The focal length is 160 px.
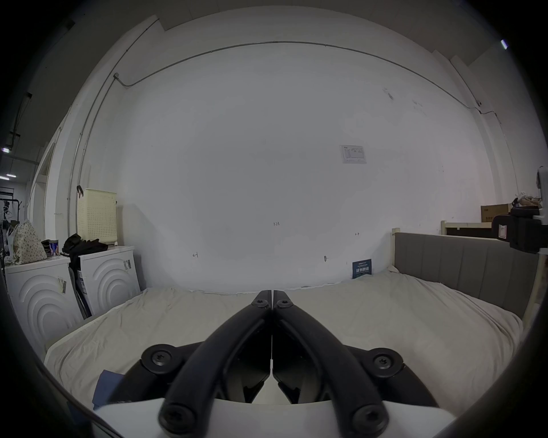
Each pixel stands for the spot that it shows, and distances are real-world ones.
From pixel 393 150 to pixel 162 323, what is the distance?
6.930 feet

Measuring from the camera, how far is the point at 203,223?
1149mm

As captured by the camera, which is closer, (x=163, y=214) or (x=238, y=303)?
(x=238, y=303)

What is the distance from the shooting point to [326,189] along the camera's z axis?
1.15 m

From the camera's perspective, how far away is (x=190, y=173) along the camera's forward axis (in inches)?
45.42

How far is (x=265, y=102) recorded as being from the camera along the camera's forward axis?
1.16m

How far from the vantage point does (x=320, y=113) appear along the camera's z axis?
116.5 centimetres

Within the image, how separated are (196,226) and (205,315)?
2.206 feet

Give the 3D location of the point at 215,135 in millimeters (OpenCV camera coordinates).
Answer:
(-481, -693, 1156)

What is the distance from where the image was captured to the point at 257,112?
1160 mm

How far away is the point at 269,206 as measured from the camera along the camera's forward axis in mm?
1151

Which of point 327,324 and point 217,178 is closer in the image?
point 327,324

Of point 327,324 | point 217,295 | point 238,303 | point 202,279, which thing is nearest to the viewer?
point 327,324

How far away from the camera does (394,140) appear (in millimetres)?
1161

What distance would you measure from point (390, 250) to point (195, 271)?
158.9 cm

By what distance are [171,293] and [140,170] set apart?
1.15 meters

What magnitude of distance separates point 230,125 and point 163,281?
1452mm

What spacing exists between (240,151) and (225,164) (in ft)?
0.51

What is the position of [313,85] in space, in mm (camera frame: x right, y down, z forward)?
(368, -1271, 1170)

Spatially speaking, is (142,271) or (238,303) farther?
(142,271)

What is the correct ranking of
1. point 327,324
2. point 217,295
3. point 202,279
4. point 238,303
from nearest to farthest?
point 327,324 → point 238,303 → point 217,295 → point 202,279

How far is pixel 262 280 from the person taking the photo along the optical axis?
113.4 cm

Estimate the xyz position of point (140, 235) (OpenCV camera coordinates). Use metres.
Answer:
(-1.217, 0.139, 1.154)
